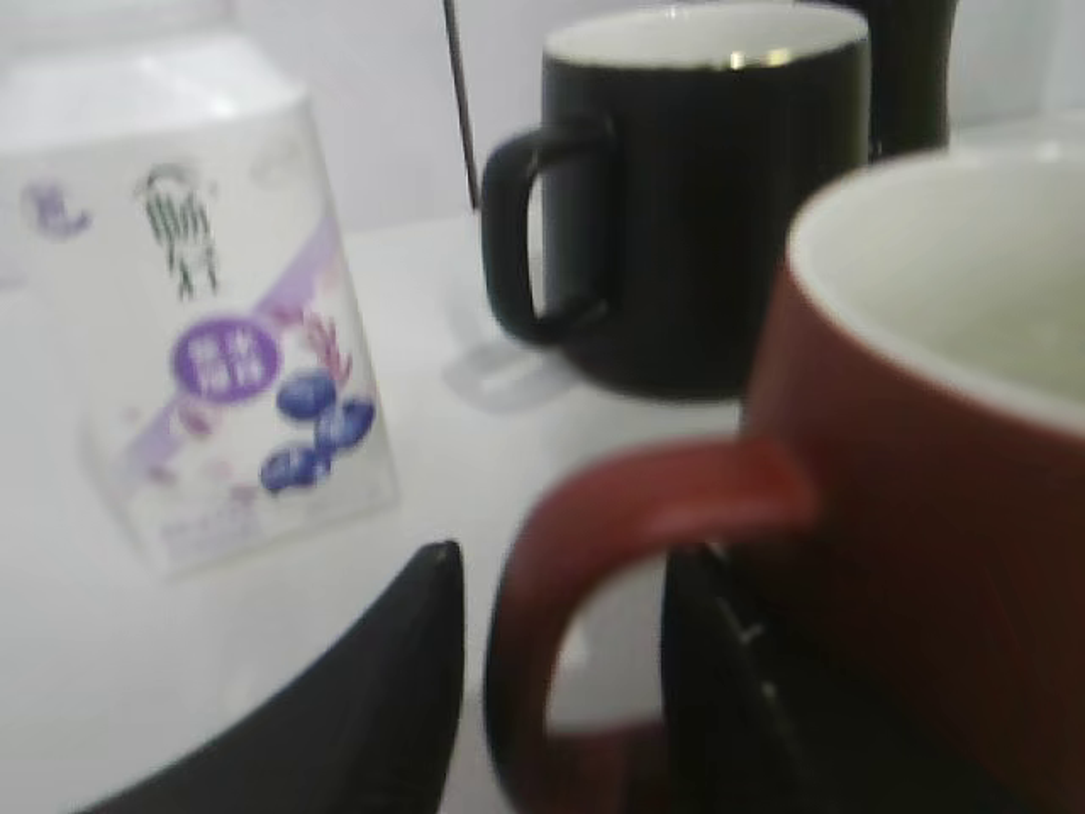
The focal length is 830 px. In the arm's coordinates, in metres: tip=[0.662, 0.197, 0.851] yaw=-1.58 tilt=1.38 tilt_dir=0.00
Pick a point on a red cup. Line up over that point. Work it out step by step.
Red cup: pixel (894, 499)
Spot straight below the gripper: (570, 742)
Gap right in the image ≈ 0.033 m
Gap up in the image ≈ -0.025 m (as if seen from straight overhead; perspective puts the point's pixel above the landing spot)
Image right, in the arm's axes = (cos(yaw), sin(yaw)) = (cos(-1.58), sin(-1.58)) = (-0.009, -1.000)
Image up, in the arm's axes = (-sin(yaw), cos(yaw)) = (1.000, -0.009)
Move = gap right × image right + gap up × image up = 0.033 × (-0.009, -1.000) + (-0.025) × (1.000, -0.009) = (-0.025, -0.033) m
Goal = tip + move = (0.662, 0.197) + (-0.025, -0.033) = (0.637, 0.164) m
Length of the move = √((-0.025)² + (-0.033)²) = 0.041 m
Already lined up (within 0.02 m)? 0.041 ≥ 0.02, so no
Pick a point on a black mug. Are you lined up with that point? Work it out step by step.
Black mug: pixel (699, 119)
Spot straight below the gripper: (570, 742)
Gap right in the image ≈ 0.034 m
Gap up in the image ≈ 0.101 m
Image right, in the arm's axes = (cos(yaw), sin(yaw)) = (cos(-1.58), sin(-1.58)) = (-0.009, -1.000)
Image up, in the arm's axes = (-sin(yaw), cos(yaw)) = (1.000, -0.009)
Move = gap right × image right + gap up × image up = 0.034 × (-0.009, -1.000) + 0.101 × (1.000, -0.009) = (0.101, -0.035) m
Goal = tip + move = (0.662, 0.197) + (0.101, -0.035) = (0.763, 0.162) m
Length of the move = √(0.101² + (-0.035)²) = 0.107 m
Lined up (within 0.02 m)? 0.107 ≥ 0.02, so no
